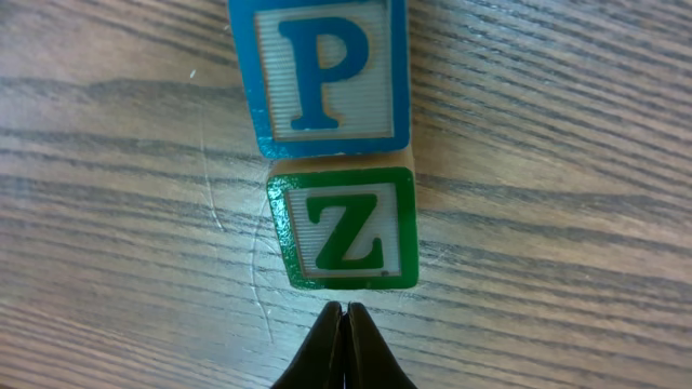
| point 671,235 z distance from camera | 97 mm |
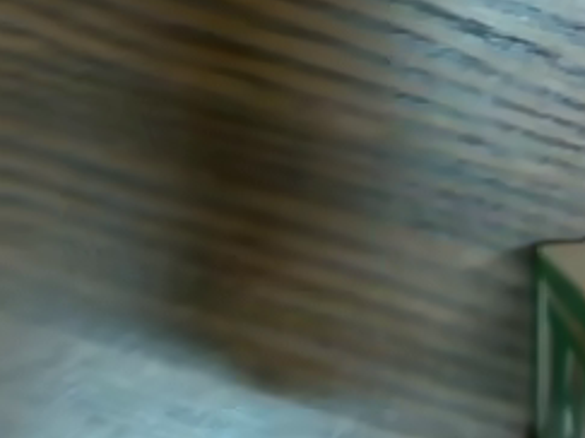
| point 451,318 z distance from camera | 110 mm |
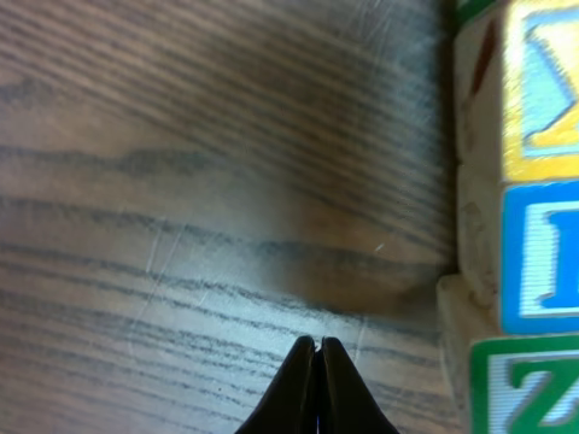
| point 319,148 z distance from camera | 98 mm |
